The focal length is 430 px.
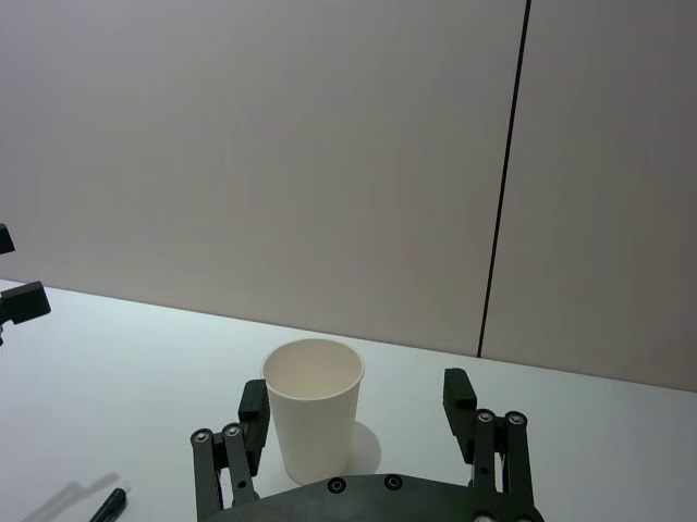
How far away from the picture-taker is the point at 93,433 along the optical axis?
1.455 feet

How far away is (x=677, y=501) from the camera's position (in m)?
0.373

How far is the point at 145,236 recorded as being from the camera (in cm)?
63.2

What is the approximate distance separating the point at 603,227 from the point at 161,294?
60.7 centimetres

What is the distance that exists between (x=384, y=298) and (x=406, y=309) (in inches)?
1.24

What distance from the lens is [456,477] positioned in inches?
15.54

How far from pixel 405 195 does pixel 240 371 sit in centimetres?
29.5

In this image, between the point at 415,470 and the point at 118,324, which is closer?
the point at 415,470

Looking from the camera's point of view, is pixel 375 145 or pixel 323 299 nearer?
pixel 375 145

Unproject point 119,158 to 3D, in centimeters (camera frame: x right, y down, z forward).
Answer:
(-31.3, -14.3, 58.6)

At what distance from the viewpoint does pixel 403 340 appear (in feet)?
1.897

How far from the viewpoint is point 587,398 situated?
1.590ft

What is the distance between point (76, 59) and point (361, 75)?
1.221 ft

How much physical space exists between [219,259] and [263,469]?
30.5 centimetres

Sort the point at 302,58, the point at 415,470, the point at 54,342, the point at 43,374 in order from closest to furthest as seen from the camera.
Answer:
1. the point at 415,470
2. the point at 302,58
3. the point at 43,374
4. the point at 54,342

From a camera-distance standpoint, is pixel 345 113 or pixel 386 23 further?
pixel 345 113

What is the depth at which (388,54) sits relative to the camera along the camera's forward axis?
442mm

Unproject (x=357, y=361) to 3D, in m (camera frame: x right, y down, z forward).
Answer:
(0.009, 0.087, 0.373)

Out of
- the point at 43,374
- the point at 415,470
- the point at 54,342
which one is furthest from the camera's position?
the point at 54,342

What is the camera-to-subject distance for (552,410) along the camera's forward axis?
46.8 centimetres

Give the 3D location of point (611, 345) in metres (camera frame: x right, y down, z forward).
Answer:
(0.310, 0.098, 0.498)

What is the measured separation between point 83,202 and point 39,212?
9.5 centimetres

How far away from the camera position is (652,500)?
37.3 centimetres
